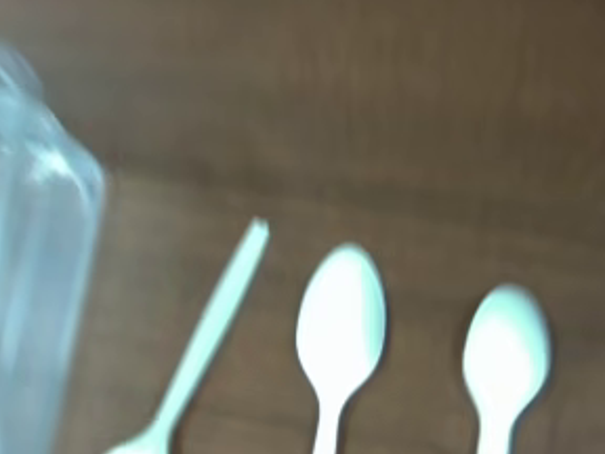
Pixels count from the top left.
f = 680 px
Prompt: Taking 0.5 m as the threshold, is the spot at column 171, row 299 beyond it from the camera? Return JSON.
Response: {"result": false}

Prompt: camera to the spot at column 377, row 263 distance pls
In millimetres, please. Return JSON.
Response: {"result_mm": 304}

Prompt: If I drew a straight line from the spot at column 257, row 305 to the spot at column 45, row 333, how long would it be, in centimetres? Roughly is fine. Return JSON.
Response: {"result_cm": 10}

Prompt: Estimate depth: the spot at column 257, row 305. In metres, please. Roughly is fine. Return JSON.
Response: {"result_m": 0.30}

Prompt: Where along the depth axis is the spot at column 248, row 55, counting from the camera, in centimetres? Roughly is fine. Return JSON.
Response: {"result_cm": 33}

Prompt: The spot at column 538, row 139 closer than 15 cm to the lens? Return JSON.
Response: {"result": false}

